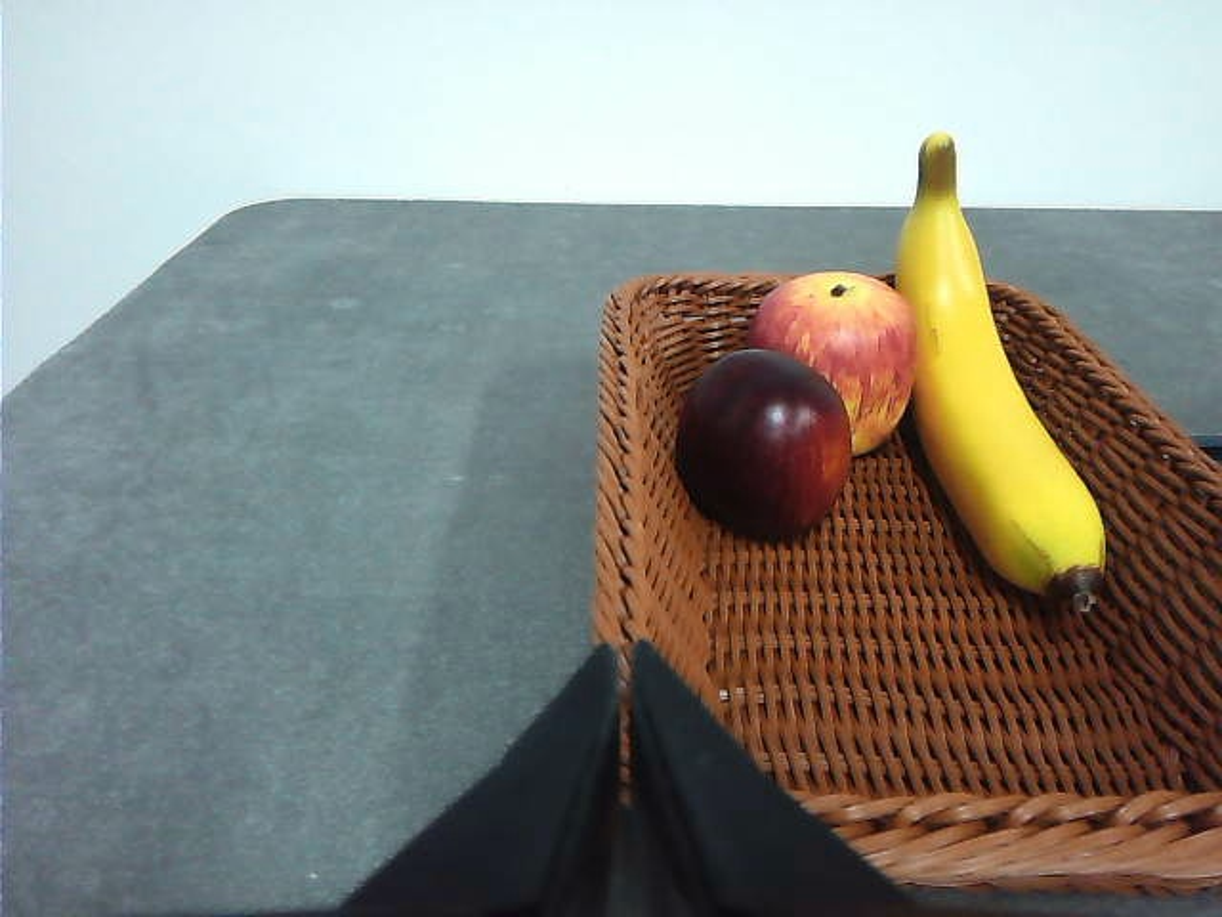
Q: If the image centre were the origin and the x-axis pointed right, would the wicker basket @ (986, 736)'s x value be positive or negative?
A: positive
Q: If the banana and the dark red-purple fruit @ (766, 440) are sorted by x with reverse=False, which ends up last, the banana or the dark red-purple fruit @ (766, 440)?
A: the banana
Q: Which vertical rule-of-thirds line is the banana farther from: right or left?
A: left
Q: Would shoving the wicker basket @ (986, 736) rightward bring it closer to the middle of the picture?
A: no
